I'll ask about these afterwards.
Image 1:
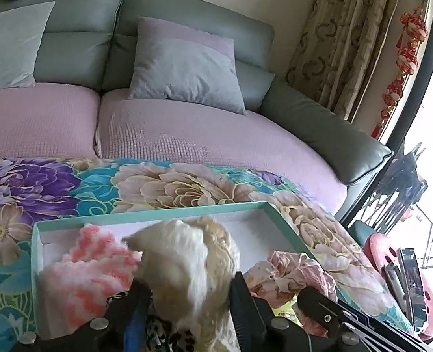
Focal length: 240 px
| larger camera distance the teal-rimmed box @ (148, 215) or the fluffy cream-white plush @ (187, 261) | teal-rimmed box |
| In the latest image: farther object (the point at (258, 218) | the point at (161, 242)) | point at (258, 218) |
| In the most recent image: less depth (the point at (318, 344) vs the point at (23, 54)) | point at (318, 344) |
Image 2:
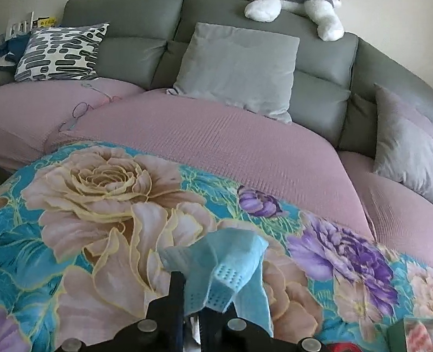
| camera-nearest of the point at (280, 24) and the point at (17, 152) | point at (17, 152) |
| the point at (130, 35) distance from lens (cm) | 95.4 |
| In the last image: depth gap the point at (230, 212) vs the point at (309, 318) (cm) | 10.9 |
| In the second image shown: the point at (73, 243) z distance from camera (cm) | 20.5 |
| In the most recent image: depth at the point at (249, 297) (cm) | 10.4 |
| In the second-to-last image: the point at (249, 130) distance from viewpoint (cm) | 71.4 |
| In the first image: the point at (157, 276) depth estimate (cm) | 10.2 |
